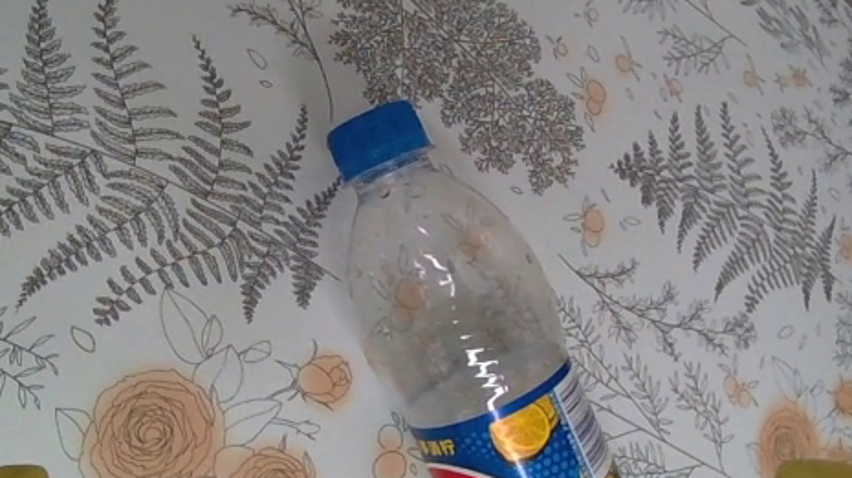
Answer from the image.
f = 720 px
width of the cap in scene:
17 mm
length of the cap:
28 mm
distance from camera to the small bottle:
214 mm
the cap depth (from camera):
217 mm
